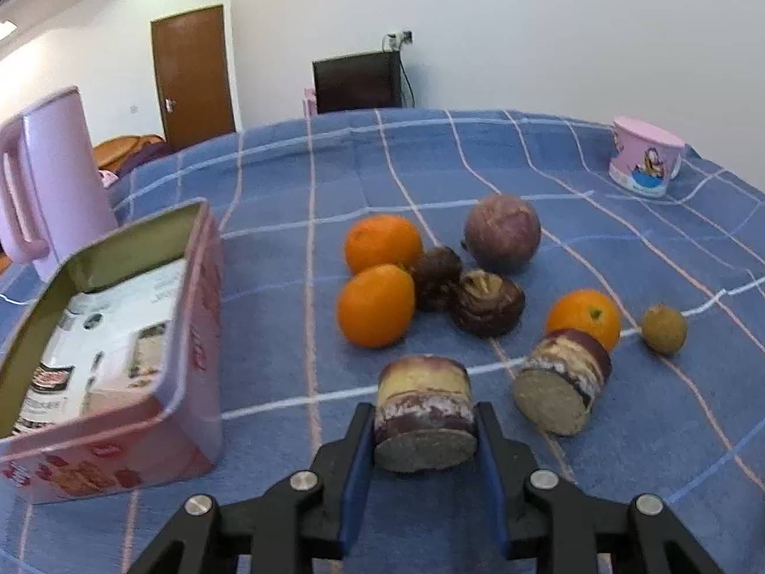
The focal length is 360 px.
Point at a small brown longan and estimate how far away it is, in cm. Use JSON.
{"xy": [663, 327], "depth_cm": 15.4}
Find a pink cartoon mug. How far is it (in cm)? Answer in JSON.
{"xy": [643, 164], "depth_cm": 34.2}
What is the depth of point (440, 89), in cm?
133.7
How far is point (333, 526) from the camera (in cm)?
6.6
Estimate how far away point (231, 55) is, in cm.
271.0
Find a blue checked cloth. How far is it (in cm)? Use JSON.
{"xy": [694, 449], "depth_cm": 11.7}
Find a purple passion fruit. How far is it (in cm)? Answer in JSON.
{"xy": [503, 233], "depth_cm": 19.1}
